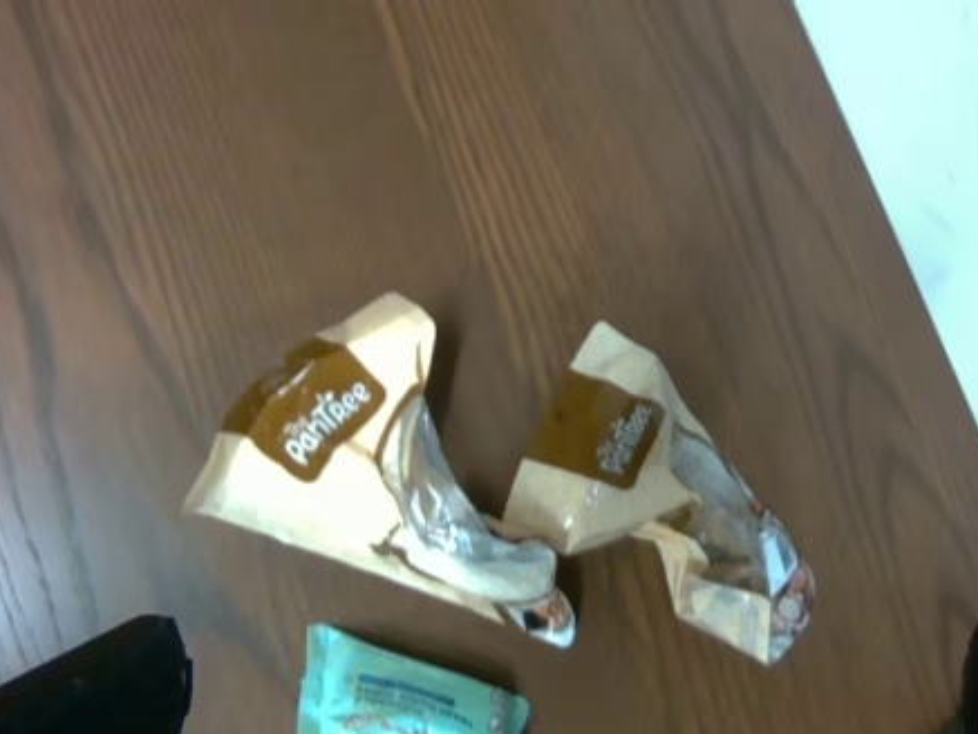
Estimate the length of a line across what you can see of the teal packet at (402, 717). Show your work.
Actual size ~ 11.5 cm
Endpoints: (301, 705), (521, 733)
Size in the image = sqrt((521 - 301)**2 + (733 - 705)**2) = 222 px
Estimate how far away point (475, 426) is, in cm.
43.0
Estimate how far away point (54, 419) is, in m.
0.356
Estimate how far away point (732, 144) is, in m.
0.540
